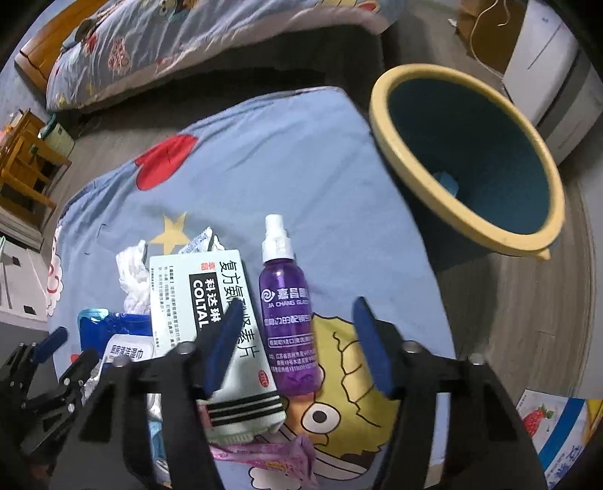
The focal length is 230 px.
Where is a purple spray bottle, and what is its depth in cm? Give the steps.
Pixel: (283, 286)
Edge pixels: (261, 308), (309, 301)
Apparent span = √((309 − 261)² + (308 − 301)²) = 49 px
True span ≈ 3.1 cm
Distance = focal length × true span / apparent span = 230 × 3.1 / 49 = 14.6 cm
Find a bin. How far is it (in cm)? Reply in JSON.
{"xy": [438, 121], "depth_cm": 26.9}
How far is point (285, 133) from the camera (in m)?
0.212
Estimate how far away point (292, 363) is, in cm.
12.8
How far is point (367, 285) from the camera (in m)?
0.161
